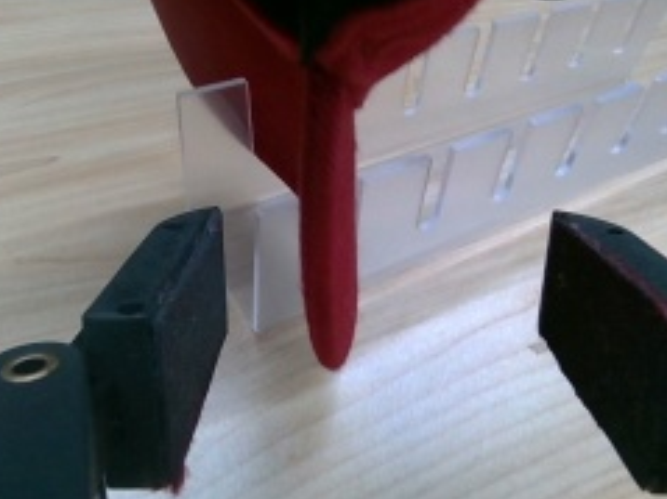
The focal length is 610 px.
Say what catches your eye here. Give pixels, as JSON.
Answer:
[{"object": "clear slotted rack", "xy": [517, 151]}]

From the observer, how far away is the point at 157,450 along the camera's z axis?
77mm

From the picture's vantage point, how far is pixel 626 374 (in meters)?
0.085

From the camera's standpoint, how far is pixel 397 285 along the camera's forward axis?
28.4cm

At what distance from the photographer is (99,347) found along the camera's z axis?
73 millimetres

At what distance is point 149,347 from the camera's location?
0.073 m
